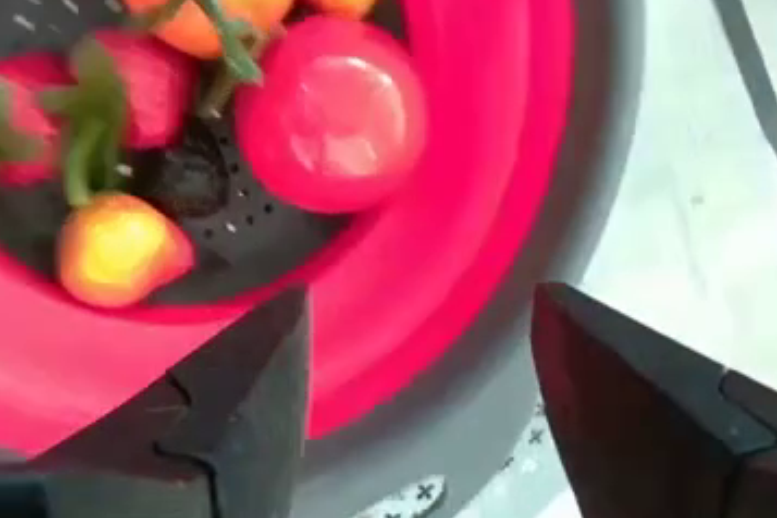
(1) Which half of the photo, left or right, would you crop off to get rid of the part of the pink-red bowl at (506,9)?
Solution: Right.
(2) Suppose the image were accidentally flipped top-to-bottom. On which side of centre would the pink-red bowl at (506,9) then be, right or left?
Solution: Right.
